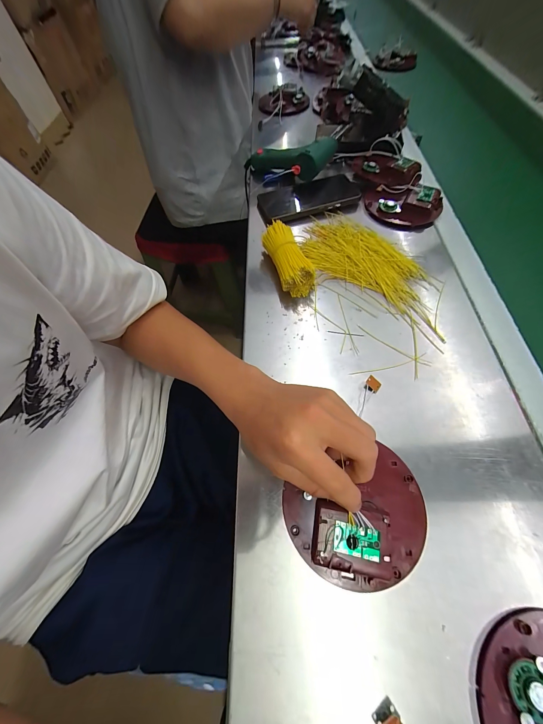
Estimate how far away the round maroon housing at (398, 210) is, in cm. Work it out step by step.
Edges: (364, 208), (443, 200)
Actual size ≈ 12.3 cm
Size in pixels = √((443 - 364)² + (208 - 200)²) = 79 px
Focal length ≈ 260 px
Depth = focal length · actual size / size in pixels = 260 · 12.3 / 79 = 40.5 cm
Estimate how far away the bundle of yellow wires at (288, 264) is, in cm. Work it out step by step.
Edges: (272, 222), (306, 297)
Actual size ≈ 11.5 cm
Size in pixels = √((306 - 272)² + (297 - 222)²) = 82 px
Depth = focal length · actual size / size in pixels = 260 · 11.5 / 82 = 36.5 cm
